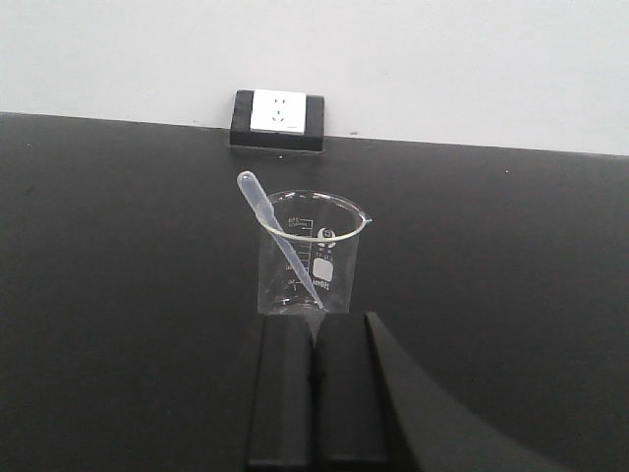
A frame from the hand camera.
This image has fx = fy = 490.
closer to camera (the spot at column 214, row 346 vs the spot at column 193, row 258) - the spot at column 214, row 346
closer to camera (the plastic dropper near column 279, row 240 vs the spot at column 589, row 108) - the plastic dropper near column 279, row 240
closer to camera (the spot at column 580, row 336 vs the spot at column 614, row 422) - the spot at column 614, row 422
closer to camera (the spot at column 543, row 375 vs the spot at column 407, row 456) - the spot at column 407, row 456
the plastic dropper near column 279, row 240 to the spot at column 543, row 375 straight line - 8.1in
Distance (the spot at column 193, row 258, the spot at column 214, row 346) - 5.0in
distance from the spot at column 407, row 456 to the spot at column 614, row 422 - 11.9in
